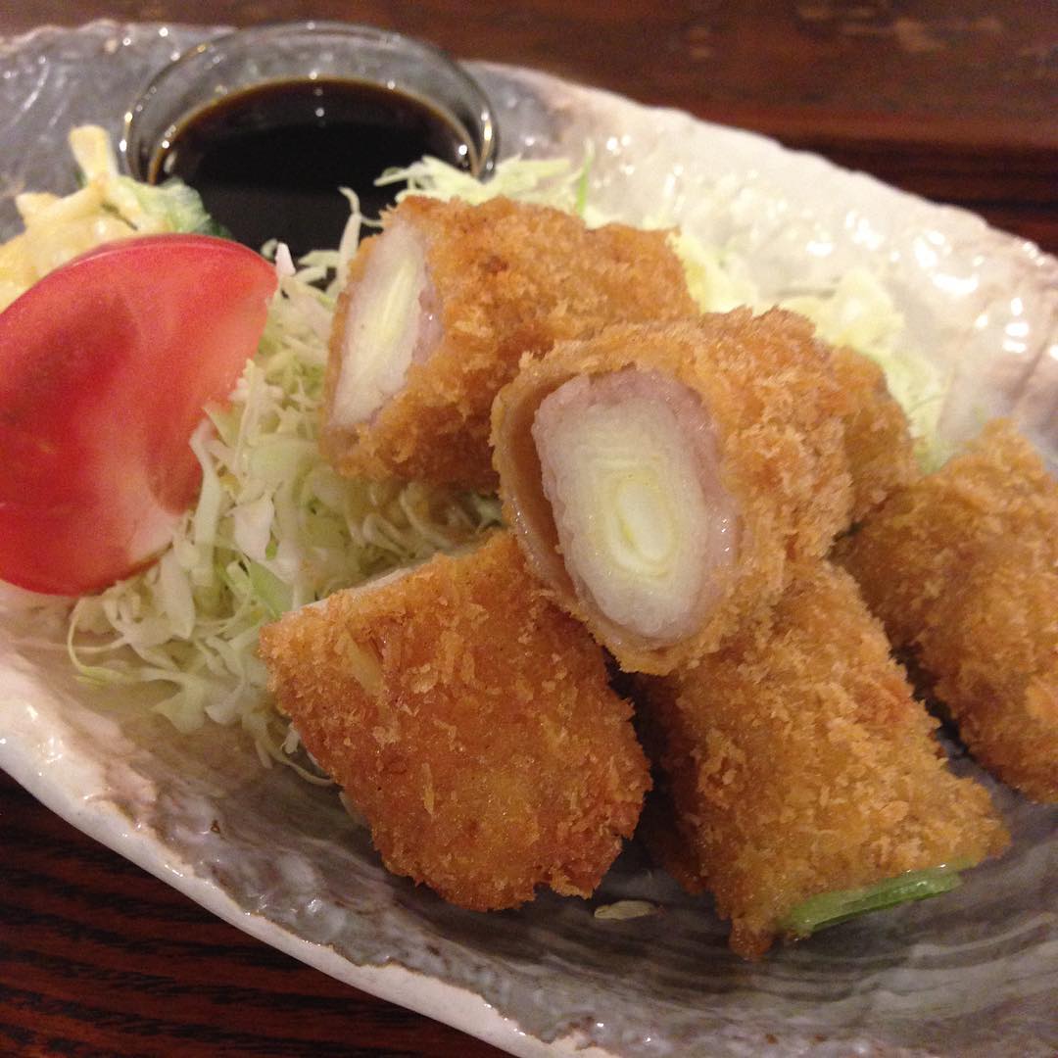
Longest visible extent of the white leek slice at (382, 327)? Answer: Roughly 3.0 cm.
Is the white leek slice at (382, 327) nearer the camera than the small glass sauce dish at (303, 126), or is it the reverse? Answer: That would be the white leek slice.
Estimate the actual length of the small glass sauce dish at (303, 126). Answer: Around 7.1 cm, longest side.
